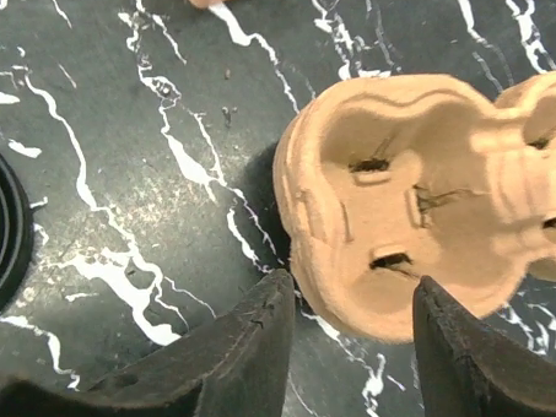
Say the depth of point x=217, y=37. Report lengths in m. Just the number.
0.265

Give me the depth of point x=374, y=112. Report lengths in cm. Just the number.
21.1

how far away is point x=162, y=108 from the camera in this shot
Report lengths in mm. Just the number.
251

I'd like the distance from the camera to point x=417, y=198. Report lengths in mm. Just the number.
255

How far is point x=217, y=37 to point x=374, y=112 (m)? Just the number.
0.097

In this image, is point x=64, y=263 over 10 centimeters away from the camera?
Yep.

